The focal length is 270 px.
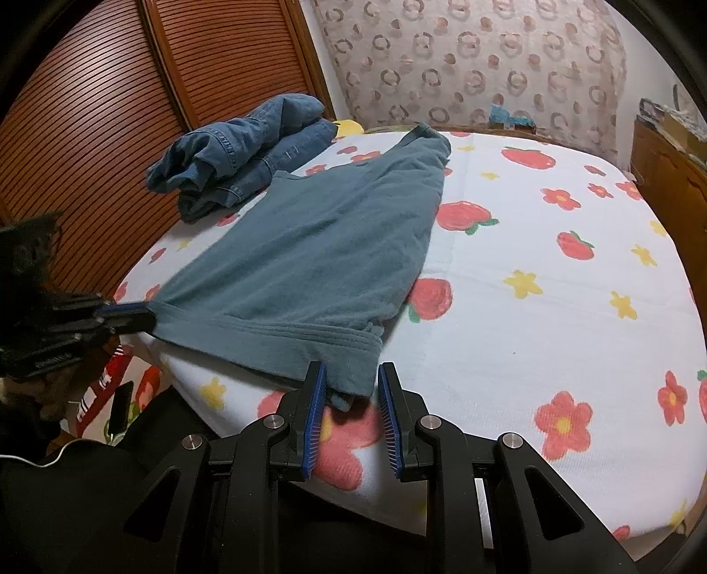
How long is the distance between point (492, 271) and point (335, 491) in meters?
0.168

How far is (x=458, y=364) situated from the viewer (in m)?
0.135

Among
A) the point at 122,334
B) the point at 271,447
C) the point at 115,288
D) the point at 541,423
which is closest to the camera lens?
the point at 271,447

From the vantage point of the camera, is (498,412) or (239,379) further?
(239,379)

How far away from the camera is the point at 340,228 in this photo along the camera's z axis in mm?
232

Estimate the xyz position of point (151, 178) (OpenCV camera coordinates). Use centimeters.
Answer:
(-28.8, -18.0, 29.2)

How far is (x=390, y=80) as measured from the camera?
1.565 m

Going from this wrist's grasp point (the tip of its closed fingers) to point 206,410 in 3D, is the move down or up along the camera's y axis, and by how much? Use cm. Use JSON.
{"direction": "down", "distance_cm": 3.8}

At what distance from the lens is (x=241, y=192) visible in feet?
1.103

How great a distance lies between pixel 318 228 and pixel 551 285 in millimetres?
196

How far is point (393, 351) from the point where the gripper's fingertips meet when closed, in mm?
32

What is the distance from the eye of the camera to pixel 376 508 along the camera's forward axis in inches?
3.90

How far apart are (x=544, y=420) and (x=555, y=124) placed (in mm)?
2098

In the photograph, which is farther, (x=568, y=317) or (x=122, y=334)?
(x=122, y=334)

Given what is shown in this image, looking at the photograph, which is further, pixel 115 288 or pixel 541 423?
pixel 115 288

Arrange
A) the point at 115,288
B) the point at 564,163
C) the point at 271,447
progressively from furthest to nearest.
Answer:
the point at 115,288 > the point at 564,163 > the point at 271,447

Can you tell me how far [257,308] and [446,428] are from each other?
153mm

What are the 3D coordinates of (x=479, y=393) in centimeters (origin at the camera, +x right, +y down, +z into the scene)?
(6.4, 4.5, 12.2)

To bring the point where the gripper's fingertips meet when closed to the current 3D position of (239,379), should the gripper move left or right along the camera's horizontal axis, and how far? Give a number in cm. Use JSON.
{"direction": "left", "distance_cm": 7.2}

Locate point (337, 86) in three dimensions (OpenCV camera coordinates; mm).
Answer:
(-112, -1787, 1764)

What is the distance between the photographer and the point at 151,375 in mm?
511

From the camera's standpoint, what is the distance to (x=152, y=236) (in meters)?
0.701

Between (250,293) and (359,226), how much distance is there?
0.104 m

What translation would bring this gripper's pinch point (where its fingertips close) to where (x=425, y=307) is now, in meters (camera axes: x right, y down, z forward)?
(0.045, -0.034, 0.037)

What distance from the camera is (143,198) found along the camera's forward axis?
63.7 centimetres

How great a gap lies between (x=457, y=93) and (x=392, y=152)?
1829 millimetres

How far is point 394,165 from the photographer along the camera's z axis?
286mm
